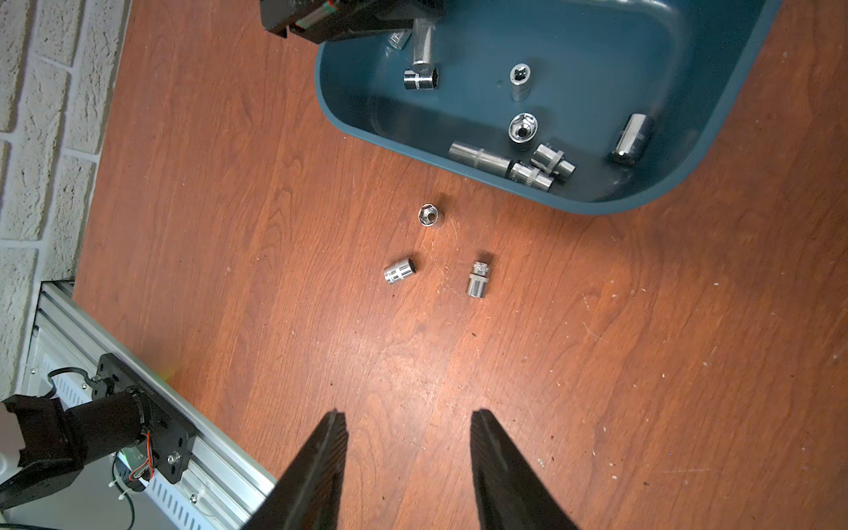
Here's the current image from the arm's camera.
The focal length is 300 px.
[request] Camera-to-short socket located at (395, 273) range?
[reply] 0.253 metres.
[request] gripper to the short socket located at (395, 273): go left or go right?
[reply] Left.
